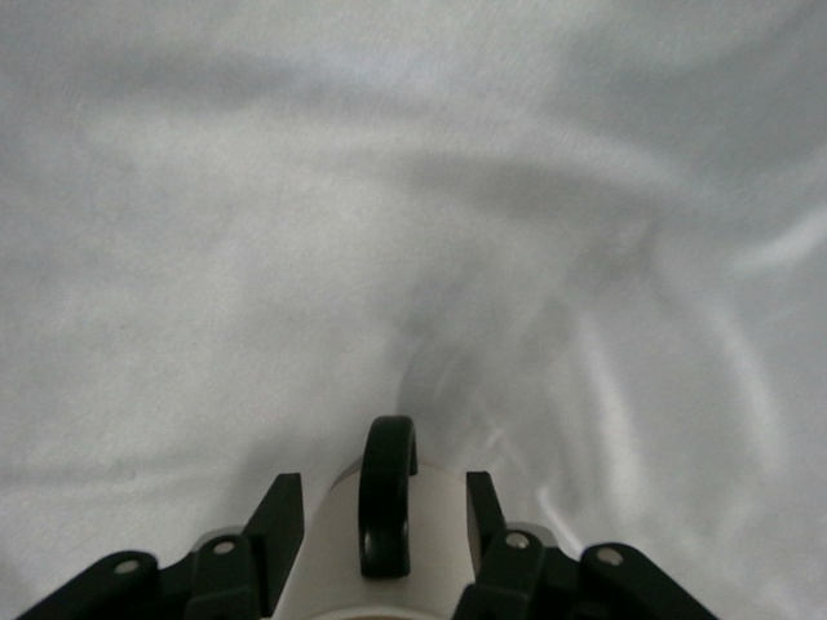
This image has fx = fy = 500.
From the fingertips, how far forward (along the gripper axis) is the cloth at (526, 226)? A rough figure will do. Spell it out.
Four centimetres
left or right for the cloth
Right
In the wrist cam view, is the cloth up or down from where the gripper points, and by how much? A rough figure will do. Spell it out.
Up nine centimetres
